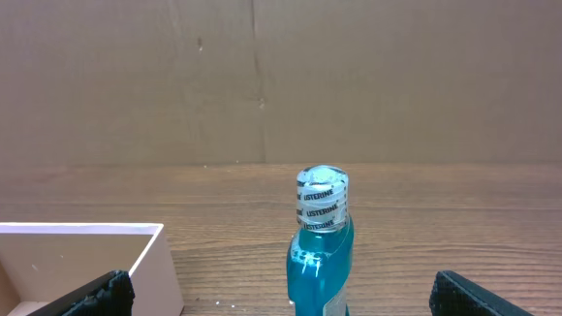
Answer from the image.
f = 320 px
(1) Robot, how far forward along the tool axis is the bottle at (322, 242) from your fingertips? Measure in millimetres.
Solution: 80
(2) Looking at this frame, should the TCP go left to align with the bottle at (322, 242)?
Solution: no
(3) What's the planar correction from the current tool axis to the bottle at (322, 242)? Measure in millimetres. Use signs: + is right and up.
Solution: 26, -43
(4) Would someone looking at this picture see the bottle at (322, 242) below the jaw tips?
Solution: no
